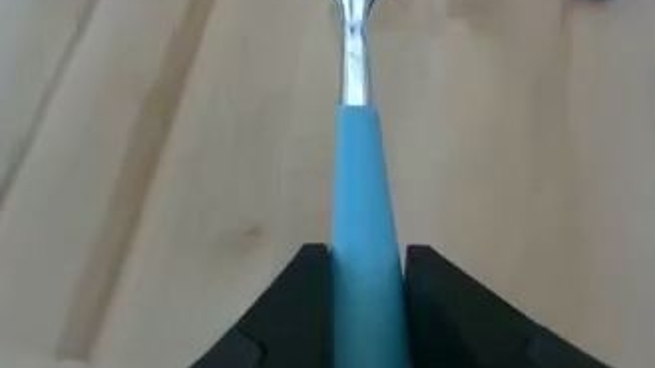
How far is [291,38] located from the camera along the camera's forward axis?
23.1cm

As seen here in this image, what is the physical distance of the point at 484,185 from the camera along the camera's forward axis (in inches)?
8.08

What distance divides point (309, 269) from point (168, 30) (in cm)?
16.2

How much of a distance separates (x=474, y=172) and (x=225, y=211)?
0.080m

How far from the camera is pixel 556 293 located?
0.189m

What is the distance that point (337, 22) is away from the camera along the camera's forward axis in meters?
0.236

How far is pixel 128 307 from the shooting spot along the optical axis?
180mm

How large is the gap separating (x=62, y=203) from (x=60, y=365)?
0.162ft

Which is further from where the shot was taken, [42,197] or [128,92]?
[128,92]

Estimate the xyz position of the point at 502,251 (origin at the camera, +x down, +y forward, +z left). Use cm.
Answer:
(2.0, 19.4, -5.2)

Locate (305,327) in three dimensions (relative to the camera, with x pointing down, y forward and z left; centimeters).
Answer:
(1.7, 7.5, 0.3)

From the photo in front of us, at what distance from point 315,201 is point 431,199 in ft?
0.118

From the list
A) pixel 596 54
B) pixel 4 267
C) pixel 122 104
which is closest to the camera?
pixel 4 267

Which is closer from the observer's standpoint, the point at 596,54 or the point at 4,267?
the point at 4,267

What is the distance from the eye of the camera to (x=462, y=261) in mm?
192

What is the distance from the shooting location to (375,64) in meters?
0.227

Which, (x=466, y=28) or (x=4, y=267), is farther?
(x=466, y=28)

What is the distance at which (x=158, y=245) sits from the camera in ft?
0.623

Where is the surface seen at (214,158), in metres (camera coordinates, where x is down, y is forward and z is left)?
(-0.008, 0.206, 0.036)

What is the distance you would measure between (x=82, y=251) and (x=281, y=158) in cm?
6.7

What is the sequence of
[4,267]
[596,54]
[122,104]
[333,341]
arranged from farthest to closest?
[596,54] → [122,104] → [4,267] → [333,341]

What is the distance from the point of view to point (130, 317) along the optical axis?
179 millimetres

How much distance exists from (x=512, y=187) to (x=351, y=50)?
0.084m
